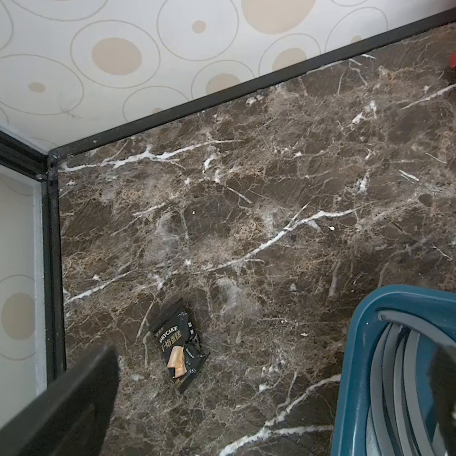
How far does the small black snack packet sit from the gripper fingertips? Round it. Write numbers in words. thirty-one centimetres
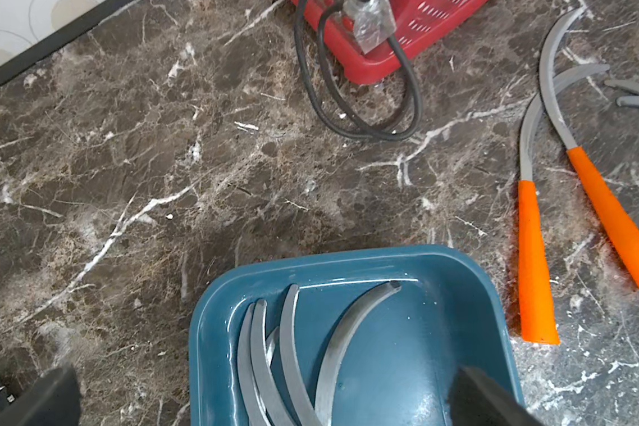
How far does the tray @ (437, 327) sit from the gripper fingertips? Round it. Write numbers in words. thirty-two centimetres
